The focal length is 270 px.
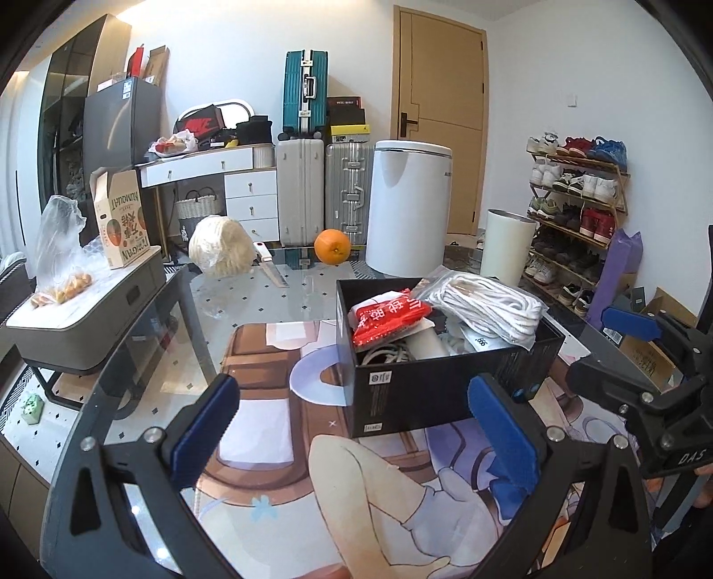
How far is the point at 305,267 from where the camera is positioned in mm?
478

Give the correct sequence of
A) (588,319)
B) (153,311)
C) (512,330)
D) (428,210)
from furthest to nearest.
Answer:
(588,319)
(428,210)
(153,311)
(512,330)

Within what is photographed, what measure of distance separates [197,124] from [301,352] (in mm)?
2042

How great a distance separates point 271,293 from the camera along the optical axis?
1.265 feet

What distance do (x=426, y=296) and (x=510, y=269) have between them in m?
0.235

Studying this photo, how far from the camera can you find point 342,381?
23.6 centimetres

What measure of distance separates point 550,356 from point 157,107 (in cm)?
259.6

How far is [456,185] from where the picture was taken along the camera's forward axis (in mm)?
2224

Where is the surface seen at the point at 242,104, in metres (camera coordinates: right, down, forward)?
(-0.840, -1.426, 1.547)

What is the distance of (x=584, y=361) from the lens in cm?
9.8

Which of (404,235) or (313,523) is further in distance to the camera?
(404,235)

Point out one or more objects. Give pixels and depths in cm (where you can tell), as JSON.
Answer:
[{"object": "printed mat", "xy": [267, 401], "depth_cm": 21.1}, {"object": "side table", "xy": [89, 311]}, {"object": "knife", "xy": [272, 267], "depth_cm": 46.7}, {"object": "shoe rack", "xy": [579, 214], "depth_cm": 114.4}, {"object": "black box", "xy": [445, 382], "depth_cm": 16.8}]

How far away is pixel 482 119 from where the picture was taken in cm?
191.6

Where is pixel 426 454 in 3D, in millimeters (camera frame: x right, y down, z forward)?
(52, 116, 170)

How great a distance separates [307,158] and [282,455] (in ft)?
5.469

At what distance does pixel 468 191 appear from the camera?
2.267 metres

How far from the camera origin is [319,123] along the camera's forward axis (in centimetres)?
146.4

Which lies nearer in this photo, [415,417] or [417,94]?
[415,417]
